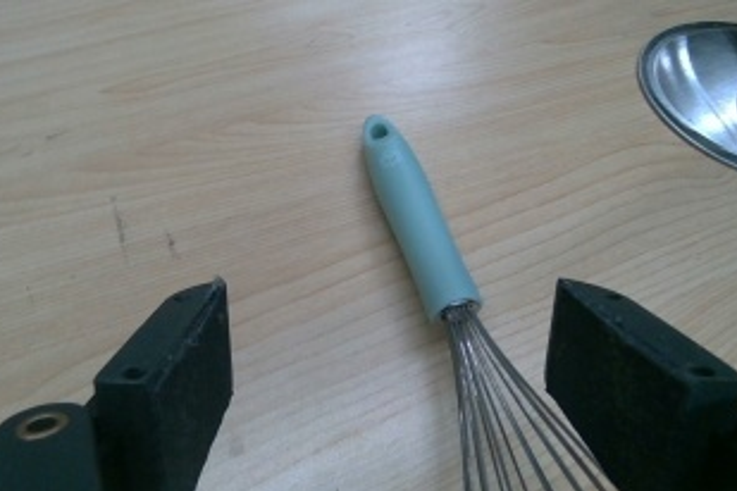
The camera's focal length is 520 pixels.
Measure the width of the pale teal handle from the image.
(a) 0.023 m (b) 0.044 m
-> (a)
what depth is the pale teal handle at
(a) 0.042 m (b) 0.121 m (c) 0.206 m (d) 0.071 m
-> (c)
